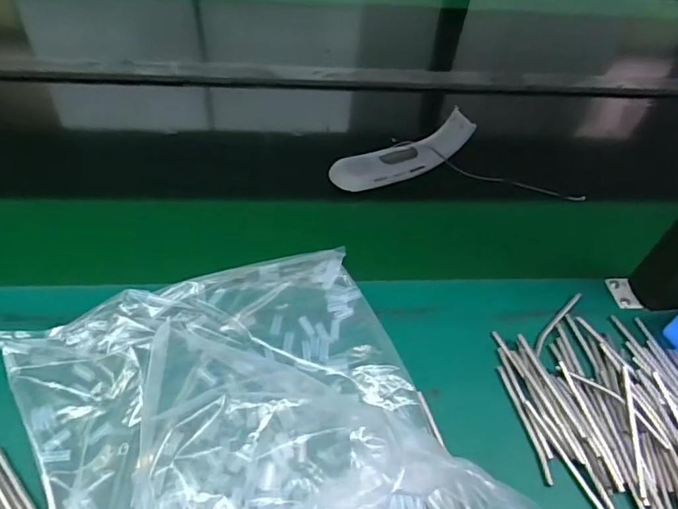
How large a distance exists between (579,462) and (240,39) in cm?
162.9

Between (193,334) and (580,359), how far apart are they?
369 millimetres

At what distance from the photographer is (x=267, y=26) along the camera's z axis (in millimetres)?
1669

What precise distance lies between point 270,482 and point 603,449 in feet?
0.909

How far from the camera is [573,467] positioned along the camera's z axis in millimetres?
415

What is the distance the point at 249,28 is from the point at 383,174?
1.250 metres

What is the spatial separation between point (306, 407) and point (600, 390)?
0.871 feet

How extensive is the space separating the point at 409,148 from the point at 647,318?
346 millimetres

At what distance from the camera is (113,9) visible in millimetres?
1946

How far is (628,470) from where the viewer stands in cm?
41.2

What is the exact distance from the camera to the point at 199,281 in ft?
1.628

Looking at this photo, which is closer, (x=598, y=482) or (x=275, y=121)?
(x=598, y=482)

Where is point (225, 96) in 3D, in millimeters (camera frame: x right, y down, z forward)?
(-406, -561, 1792)

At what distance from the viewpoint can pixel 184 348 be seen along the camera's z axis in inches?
17.68

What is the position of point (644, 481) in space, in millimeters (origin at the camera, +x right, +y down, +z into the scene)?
(248, 184, 408)

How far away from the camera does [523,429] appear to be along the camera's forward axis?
0.439m

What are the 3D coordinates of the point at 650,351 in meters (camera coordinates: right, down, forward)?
(0.308, 0.096, 0.497)

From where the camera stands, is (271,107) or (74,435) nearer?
(74,435)

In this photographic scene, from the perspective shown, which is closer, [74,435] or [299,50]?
[74,435]

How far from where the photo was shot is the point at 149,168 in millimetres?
1355

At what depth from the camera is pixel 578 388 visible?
45.7 centimetres

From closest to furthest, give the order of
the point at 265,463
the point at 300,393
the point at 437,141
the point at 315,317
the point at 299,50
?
the point at 265,463
the point at 300,393
the point at 315,317
the point at 437,141
the point at 299,50

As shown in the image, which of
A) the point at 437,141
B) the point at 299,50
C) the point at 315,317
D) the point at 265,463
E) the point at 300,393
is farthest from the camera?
the point at 299,50
